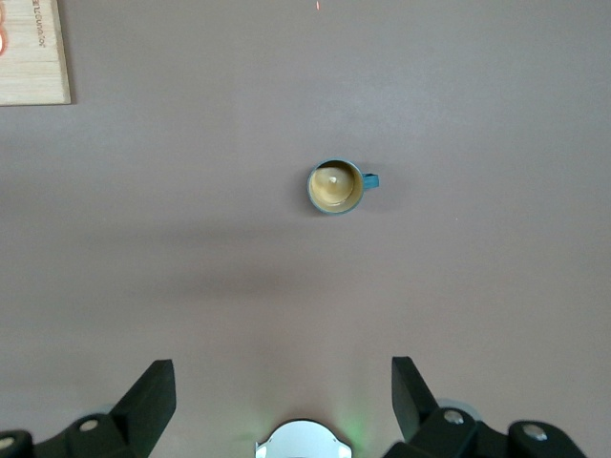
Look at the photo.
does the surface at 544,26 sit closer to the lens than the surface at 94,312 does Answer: Yes.
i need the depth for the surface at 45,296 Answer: Approx. 68.8 cm.
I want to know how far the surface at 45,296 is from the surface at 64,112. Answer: Approx. 34.1 cm.
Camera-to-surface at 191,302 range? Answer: Approx. 67.8 cm.
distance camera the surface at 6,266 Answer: Approx. 67.9 cm.
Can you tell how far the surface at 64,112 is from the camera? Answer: Approx. 62.3 cm.
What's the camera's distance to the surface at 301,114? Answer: Approx. 60.6 cm.
